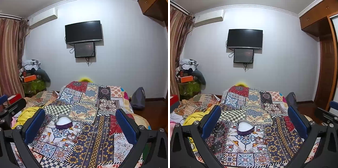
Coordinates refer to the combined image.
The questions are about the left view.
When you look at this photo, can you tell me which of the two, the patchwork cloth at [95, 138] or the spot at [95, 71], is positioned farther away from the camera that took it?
The spot at [95, 71]
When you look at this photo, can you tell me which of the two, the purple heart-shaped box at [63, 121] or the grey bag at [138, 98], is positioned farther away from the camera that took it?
The grey bag
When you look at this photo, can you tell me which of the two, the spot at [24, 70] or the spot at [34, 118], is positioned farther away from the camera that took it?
The spot at [24, 70]
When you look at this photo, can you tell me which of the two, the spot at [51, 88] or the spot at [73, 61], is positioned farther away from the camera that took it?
The spot at [51, 88]
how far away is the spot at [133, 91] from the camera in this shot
158 centimeters
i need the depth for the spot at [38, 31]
161 centimeters
